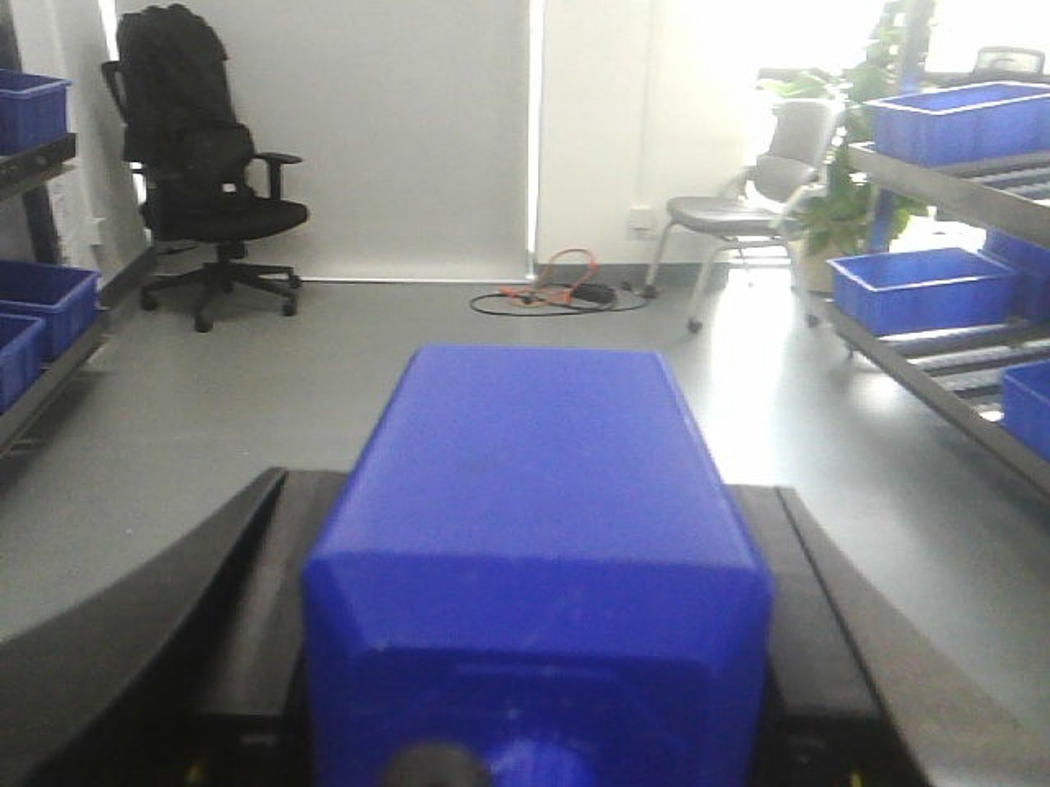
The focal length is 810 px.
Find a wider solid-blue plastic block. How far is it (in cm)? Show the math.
Position in the image: (537, 586)
Edge pixels: (305, 566), (765, 566)
Apparent span = 765 − 305 = 460 px
Actual span ≈ 4.1 cm
Distance = focal length × actual span / apparent span = 810 × 4.1 / 460 = 7.2 cm
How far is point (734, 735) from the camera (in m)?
0.072
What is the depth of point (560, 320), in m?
3.220
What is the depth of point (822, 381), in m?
2.723
